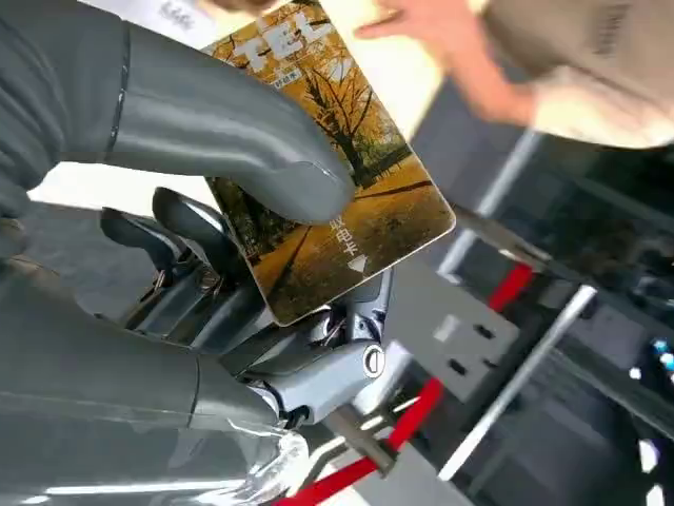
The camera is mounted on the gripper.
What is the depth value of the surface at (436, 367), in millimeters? 1036 mm.
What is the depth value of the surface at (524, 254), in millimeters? 1395 mm.
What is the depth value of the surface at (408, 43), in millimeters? 547 mm.
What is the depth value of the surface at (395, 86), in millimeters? 568 mm.
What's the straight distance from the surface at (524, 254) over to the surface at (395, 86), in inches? 39.0 in.
